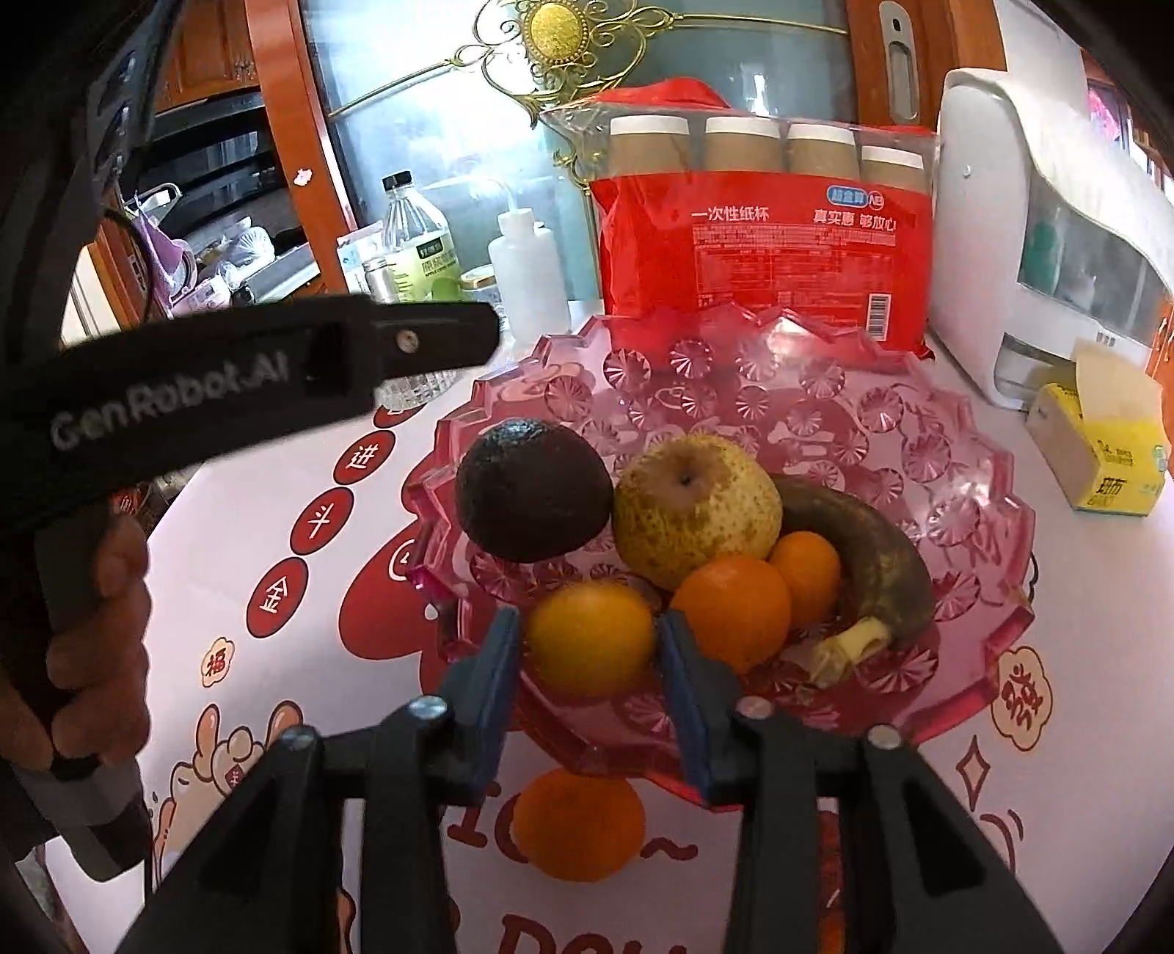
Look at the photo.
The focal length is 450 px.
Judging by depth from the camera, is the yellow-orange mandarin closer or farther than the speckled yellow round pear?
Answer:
closer
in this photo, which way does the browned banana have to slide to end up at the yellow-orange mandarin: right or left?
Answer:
left
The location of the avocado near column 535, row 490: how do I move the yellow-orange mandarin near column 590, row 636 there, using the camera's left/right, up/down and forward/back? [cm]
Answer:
1.9 cm to the left, then 3.7 cm up, then 4.8 cm forward
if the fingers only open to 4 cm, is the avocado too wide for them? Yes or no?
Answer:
yes
